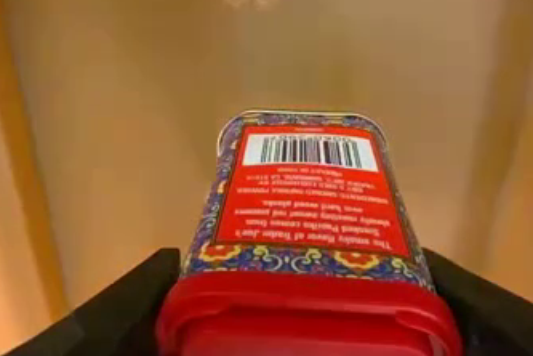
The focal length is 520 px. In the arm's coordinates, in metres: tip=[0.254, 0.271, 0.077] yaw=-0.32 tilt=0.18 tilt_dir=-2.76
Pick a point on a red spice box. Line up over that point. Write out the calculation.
Red spice box: at (306, 207)
Where the gripper would land: (294, 270)
Gap right in the picture: about 0.002 m
Gap up in the picture: about 0.019 m
Picture right, in the arm's axes = (cos(yaw), sin(yaw)) = (cos(-0.32), sin(-0.32)) = (0.949, -0.315)
Picture up, in the arm's axes = (-sin(yaw), cos(yaw)) = (0.315, 0.949)
Move = gap right * picture right + gap up * picture up = 0.002 * (0.949, -0.315) + 0.019 * (0.315, 0.949) = (0.008, 0.017) m
Target = tip + move = (0.254, 0.271) + (0.008, 0.017) = (0.262, 0.288) m
Distance to move = sqrt(0.008^2 + 0.017^2) = 0.019 m
Lined up to begin with (within 0.02 m)? 0.019 < 0.02, so yes
